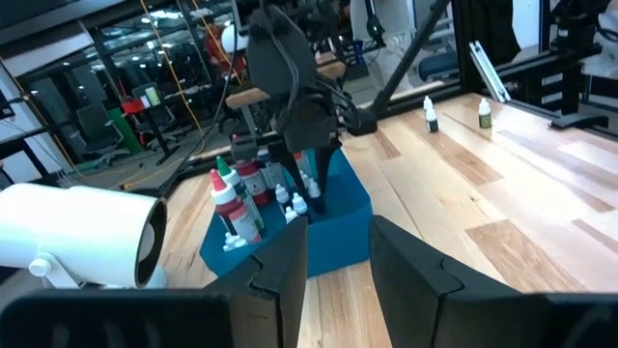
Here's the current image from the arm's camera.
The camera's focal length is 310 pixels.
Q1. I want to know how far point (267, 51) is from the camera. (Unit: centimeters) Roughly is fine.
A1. Its depth is about 28 cm.

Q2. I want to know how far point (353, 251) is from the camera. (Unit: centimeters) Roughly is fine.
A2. Its depth is about 33 cm.

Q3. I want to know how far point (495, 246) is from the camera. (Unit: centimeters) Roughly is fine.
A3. Its depth is about 30 cm.

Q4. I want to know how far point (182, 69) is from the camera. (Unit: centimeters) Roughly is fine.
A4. Its depth is about 365 cm.

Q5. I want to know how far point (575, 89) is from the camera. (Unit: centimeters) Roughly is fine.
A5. Its depth is about 71 cm.

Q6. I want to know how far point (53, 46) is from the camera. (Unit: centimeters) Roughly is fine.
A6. Its depth is about 361 cm.

